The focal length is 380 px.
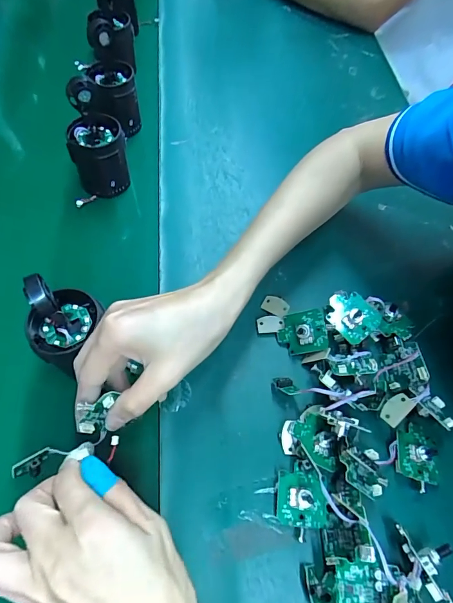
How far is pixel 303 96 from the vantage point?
0.54 m

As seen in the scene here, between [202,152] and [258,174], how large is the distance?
0.07m

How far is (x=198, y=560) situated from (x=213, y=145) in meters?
0.42

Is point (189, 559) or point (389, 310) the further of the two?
point (389, 310)

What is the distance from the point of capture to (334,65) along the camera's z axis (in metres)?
0.58

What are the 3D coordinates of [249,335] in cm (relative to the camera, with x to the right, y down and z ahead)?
(2.1, 3.1, 34.4)

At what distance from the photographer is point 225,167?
0.45m

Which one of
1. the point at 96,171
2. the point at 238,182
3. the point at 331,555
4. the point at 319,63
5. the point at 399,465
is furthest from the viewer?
the point at 319,63

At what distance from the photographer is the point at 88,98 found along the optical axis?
355 millimetres

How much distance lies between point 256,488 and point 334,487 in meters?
0.06

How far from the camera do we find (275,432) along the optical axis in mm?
309

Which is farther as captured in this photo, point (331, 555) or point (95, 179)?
point (95, 179)

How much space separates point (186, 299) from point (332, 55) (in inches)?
21.13

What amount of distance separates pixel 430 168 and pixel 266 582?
12.48 inches

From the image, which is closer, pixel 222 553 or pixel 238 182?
pixel 222 553

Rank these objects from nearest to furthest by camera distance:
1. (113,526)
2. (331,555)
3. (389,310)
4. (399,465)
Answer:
(113,526)
(331,555)
(399,465)
(389,310)

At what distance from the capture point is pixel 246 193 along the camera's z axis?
436 millimetres

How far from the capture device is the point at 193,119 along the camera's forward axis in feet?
1.61

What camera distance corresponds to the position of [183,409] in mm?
312

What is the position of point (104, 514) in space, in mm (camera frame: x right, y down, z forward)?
(-64, 112, 200)

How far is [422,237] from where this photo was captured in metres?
0.42

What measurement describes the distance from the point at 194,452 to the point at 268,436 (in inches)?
2.38

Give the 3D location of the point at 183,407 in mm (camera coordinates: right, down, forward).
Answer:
(-35, 88, 313)
